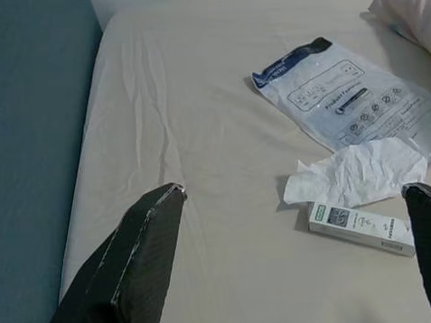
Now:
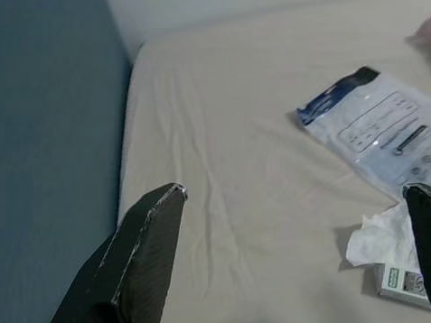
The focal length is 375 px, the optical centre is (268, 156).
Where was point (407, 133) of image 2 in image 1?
[349, 94]
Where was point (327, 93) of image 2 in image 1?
[283, 60]
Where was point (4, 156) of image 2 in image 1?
out of view
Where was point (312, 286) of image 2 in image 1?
[251, 223]
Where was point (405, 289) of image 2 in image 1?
[329, 221]
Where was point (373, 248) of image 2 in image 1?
[309, 192]
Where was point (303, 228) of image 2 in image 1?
[248, 176]
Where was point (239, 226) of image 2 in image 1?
[191, 174]
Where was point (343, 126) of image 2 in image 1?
[293, 89]
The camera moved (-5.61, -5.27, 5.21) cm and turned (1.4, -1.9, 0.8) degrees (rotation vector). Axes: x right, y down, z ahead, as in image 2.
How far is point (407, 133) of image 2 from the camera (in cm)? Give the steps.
Same point in image 1: (349, 94)
Lens distortion: small
Corrected for the turn = (349, 94) rotated by (-1.4, 1.9, -0.8) degrees = (361, 102)
Parallax in x = 361 - 407 = -46 px
Pixels from centre = 361 - 268 = 93 px
Depth = (focal length * move right - pixels from centre * move ahead) / parallax = (375 * (-5.61) - 93 * 5.21) / (-46) = (-2103.75 - 484.53) / (-46) = -2588.28 / (-46) = 56.3 cm
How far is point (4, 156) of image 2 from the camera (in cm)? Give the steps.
Same point in image 1: out of view, so can't triangulate
Depth by eye ~ 30.0 cm
